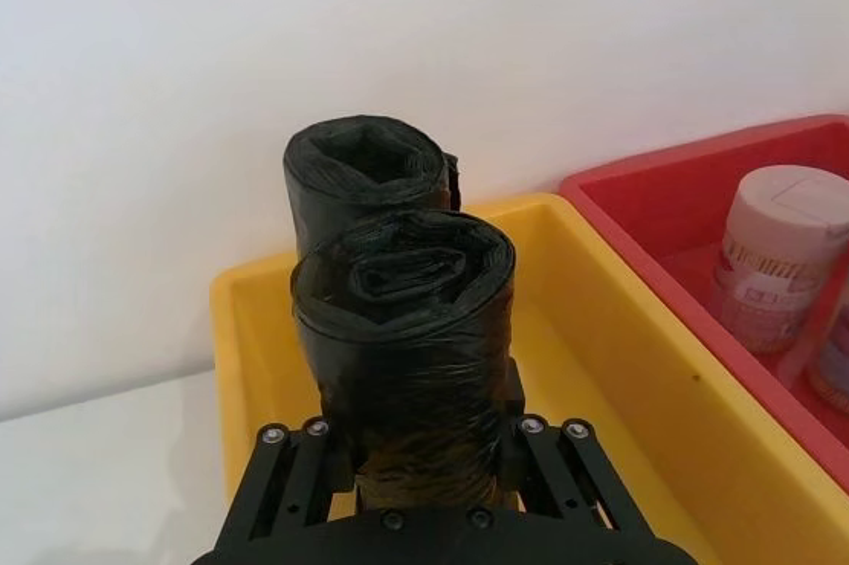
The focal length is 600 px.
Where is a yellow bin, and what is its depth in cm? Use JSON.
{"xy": [245, 344], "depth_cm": 27.2}
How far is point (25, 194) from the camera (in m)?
0.250
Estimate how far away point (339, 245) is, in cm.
14.6
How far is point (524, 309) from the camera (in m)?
0.344
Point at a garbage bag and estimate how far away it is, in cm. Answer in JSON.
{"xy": [400, 344], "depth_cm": 12.7}
